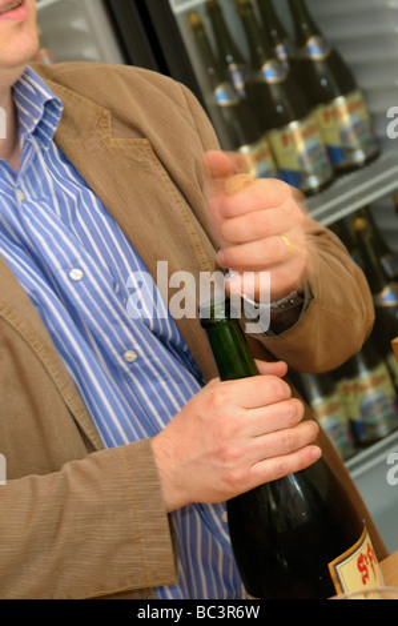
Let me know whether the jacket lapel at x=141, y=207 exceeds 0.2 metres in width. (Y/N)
N.
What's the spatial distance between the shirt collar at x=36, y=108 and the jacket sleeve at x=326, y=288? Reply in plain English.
The distance is about 0.4 metres.
